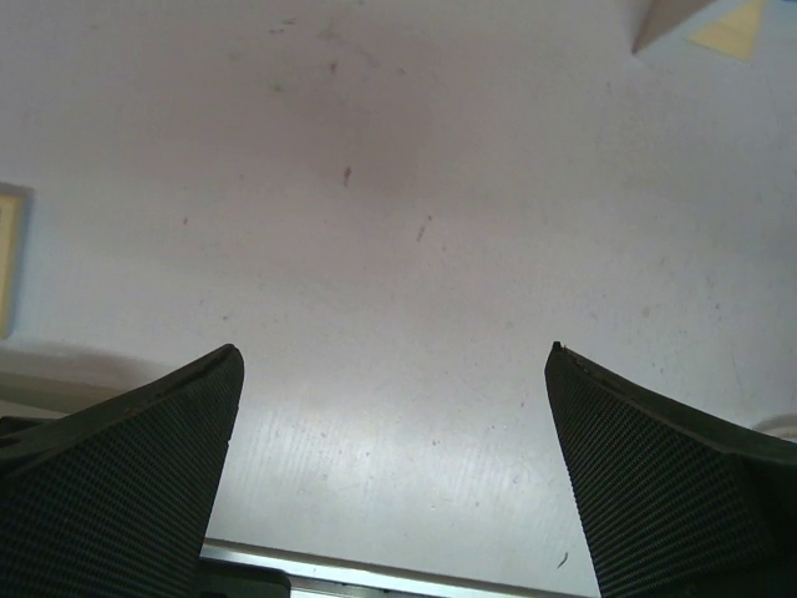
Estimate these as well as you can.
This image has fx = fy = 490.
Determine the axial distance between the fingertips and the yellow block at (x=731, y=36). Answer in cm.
~25.5 centimeters
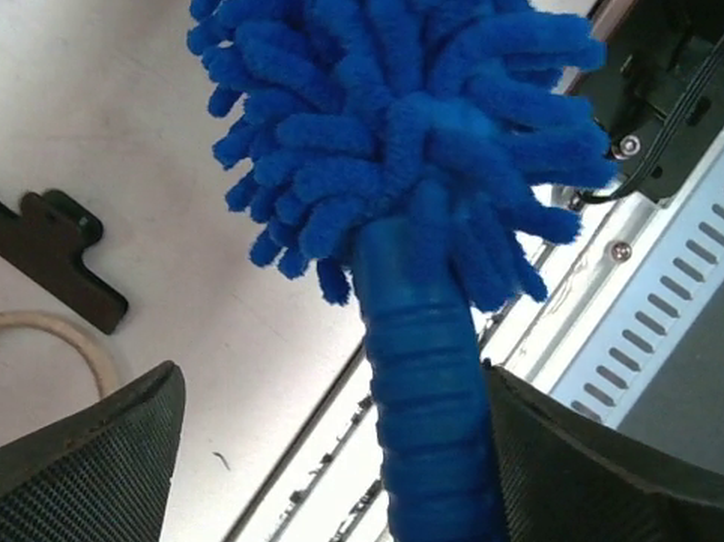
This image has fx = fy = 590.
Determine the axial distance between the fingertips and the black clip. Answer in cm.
~12.1 centimeters
